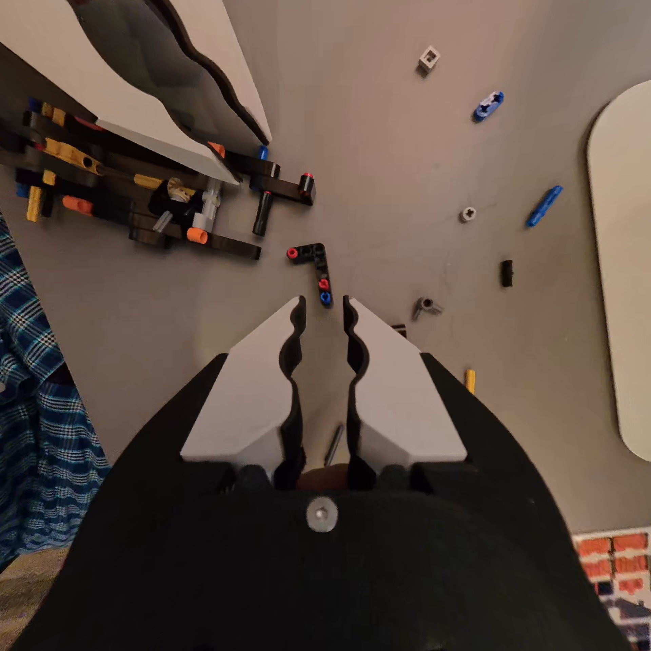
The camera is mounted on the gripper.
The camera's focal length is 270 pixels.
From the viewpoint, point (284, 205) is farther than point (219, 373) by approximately 3.3 inches.
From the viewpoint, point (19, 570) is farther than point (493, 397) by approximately 37.7 inches.
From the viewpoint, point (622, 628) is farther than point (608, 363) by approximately 1.2 inches.
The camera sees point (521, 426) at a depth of 7.2 inches.
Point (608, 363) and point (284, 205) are 8.9 inches apart.
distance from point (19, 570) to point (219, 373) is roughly 75.4 inches
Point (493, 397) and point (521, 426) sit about 1.1 inches from each other.
